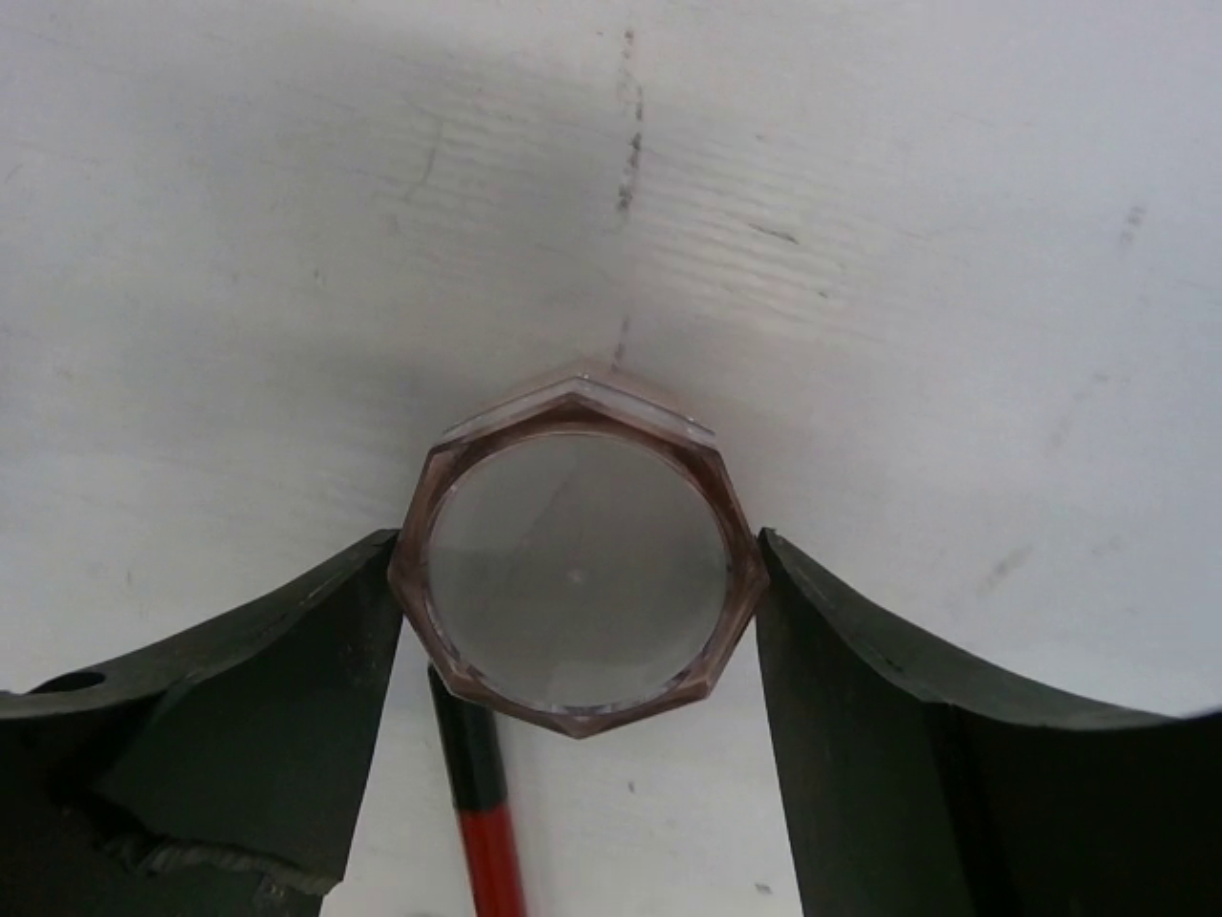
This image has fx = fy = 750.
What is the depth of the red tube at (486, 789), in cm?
17.6
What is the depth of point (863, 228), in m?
0.152
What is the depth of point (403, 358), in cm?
15.6
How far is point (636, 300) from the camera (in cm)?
15.5
